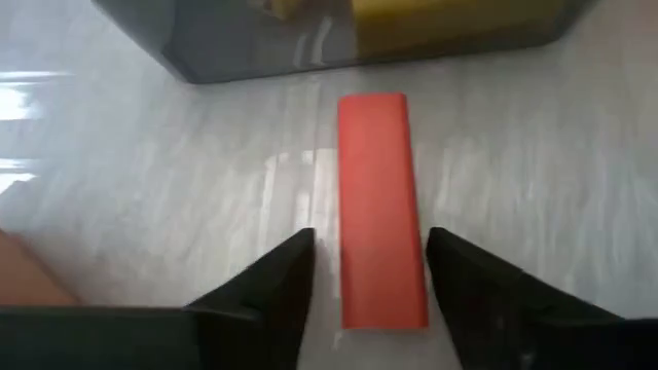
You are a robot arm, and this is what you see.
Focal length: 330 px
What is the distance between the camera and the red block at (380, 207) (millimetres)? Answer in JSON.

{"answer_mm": 96}

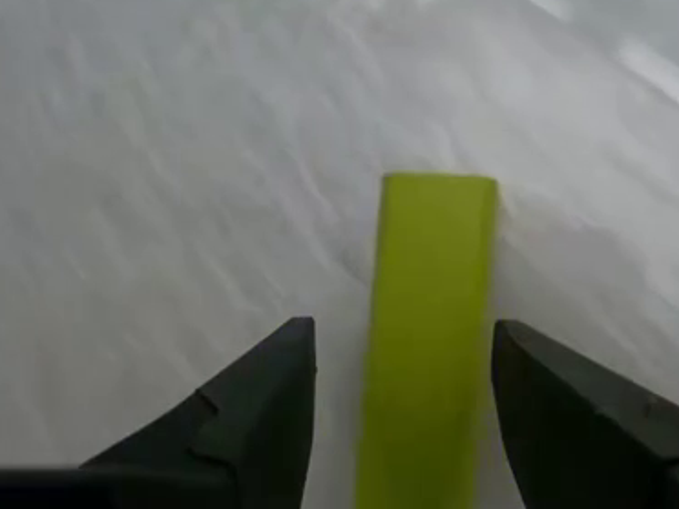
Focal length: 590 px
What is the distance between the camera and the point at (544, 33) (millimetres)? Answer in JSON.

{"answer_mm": 136}

